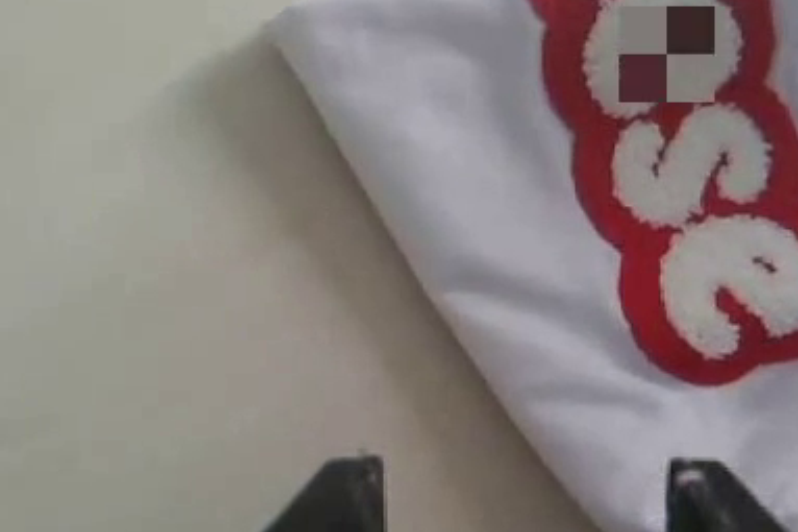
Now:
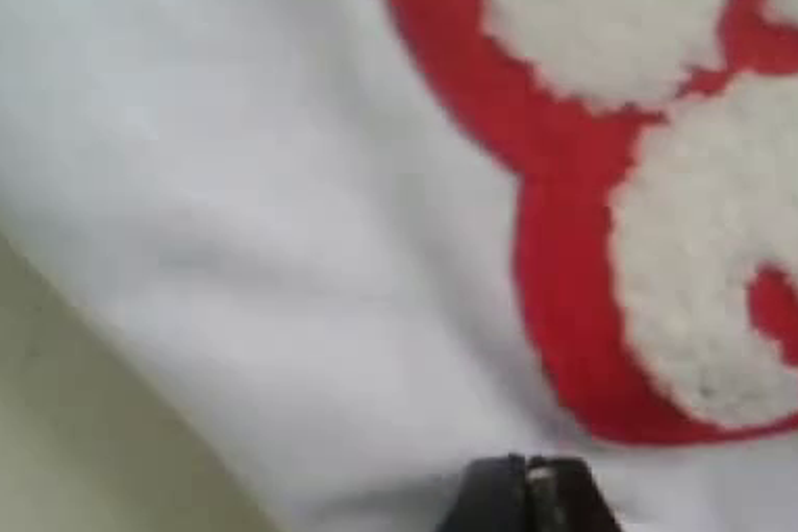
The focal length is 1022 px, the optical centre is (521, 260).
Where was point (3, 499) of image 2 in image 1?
out of view
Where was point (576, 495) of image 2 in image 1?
on the gripper
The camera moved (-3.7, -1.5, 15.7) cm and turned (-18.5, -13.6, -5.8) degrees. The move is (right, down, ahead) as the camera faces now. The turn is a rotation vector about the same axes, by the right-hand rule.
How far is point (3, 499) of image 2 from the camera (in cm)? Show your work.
Same point in image 1: out of view, so can't triangulate
Depth ≈ 15.6 cm
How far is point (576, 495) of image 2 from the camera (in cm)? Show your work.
Same point in image 1: it moves with the camera, so can't triangulate
Depth ≈ 10.4 cm
